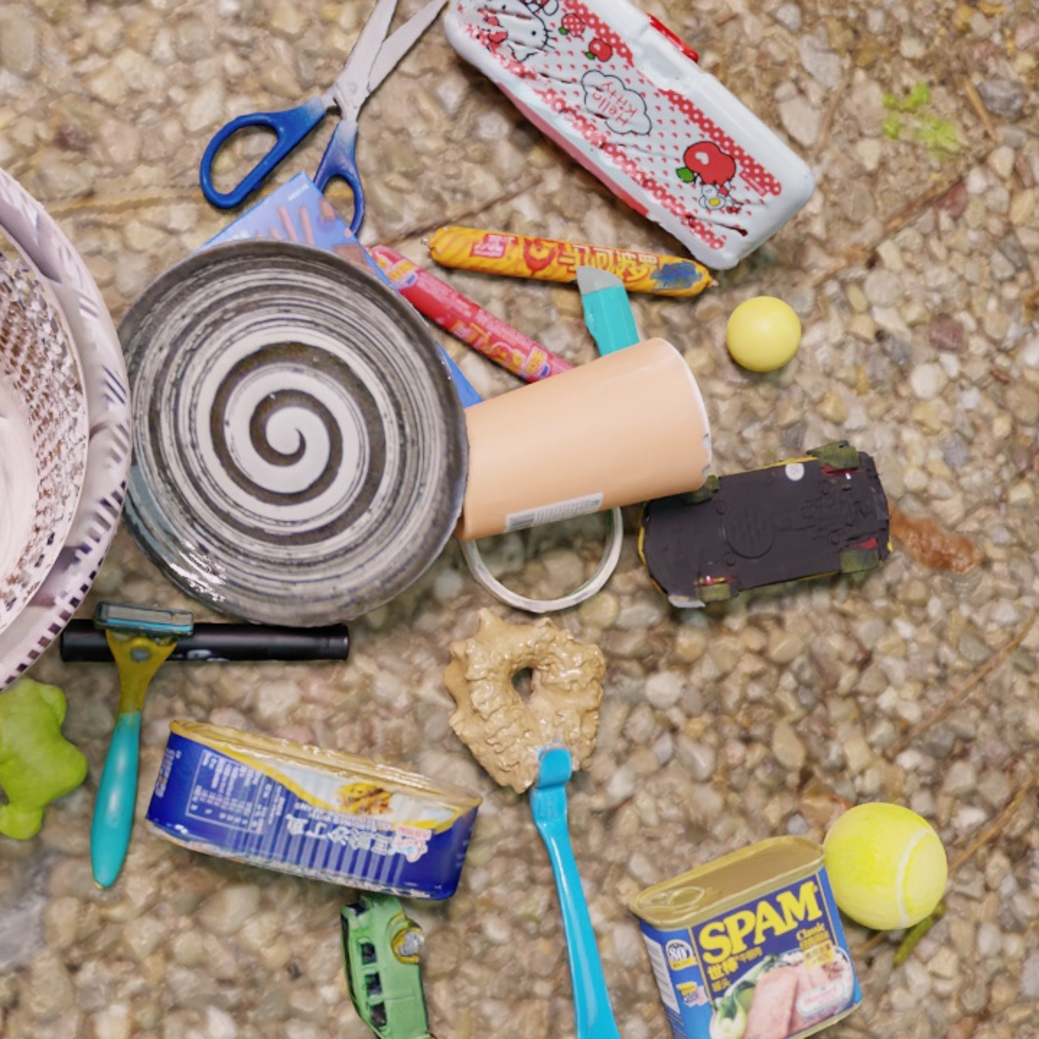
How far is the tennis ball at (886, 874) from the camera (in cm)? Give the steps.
Opposite edges: (885, 802), (885, 930)
Actual span parallel to the image plane ~ 6.7 cm
Span in the image = 930 - 802 = 128 px
Focal length ~ 1320 px
Depth = focal length * actual span / span in the image = 1320 * 6.7 / 128 = 69.1 cm
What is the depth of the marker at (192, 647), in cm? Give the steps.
Opposite edges: (58, 639), (350, 639)
Actual span parallel to the image plane ~ 13.7 cm
Span in the image = 350 - 58 = 292 px
Depth = focal length * actual span / span in the image = 1320 * 13.7 / 292 = 61.9 cm
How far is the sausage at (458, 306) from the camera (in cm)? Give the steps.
Opposite edges: (368, 249), (561, 372)
Actual span parallel to the image plane ~ 11.8 cm
Span in the image = sqrt((561 - 368)**2 + (372 - 249)**2) = 229 px
Depth = focal length * actual span / span in the image = 1320 * 11.8 / 229 = 68.0 cm
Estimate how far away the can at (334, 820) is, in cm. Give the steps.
Opposite edges: (157, 776), (466, 848)
Actual span parallel to the image plane ~ 14.5 cm
Span in the image = sqrt((466 - 157)**2 + (848 - 776)**2) = 317 px
Depth = focal length * actual span / span in the image = 1320 * 14.5 / 317 = 60.4 cm
